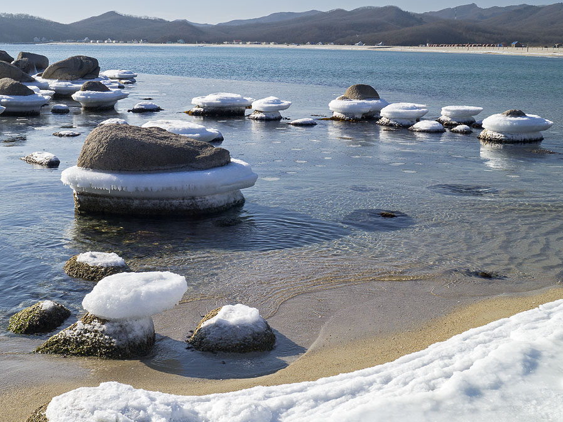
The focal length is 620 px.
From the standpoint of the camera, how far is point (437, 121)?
2244 centimetres

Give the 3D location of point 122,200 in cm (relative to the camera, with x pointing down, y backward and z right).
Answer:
(-17, -966, -250)

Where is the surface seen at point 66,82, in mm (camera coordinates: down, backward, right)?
(-6943, -33173, -11594)

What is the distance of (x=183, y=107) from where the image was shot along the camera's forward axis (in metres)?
27.9

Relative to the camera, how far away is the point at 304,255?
26.4ft

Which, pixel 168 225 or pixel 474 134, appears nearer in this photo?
pixel 168 225

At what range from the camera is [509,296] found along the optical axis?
6.73 metres

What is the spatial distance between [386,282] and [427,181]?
241 inches

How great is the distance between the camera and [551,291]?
6851mm

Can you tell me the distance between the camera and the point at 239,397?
413 centimetres

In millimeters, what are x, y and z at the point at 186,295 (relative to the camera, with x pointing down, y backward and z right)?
(923, -6712, -1040)

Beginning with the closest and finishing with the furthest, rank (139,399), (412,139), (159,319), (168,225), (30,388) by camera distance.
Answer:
(139,399), (30,388), (159,319), (168,225), (412,139)

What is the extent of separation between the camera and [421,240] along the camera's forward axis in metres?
8.68

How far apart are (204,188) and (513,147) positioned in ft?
37.4

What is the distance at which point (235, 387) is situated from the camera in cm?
469

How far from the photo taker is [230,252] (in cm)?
820

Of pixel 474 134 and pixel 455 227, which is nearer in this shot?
pixel 455 227

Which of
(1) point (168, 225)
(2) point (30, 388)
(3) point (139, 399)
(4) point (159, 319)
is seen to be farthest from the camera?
(1) point (168, 225)

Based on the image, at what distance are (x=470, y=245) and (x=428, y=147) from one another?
367 inches

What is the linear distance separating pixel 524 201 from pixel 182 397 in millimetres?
8668

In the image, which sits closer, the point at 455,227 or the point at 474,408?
the point at 474,408

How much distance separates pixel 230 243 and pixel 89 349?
11.4 feet

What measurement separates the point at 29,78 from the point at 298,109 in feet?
44.1
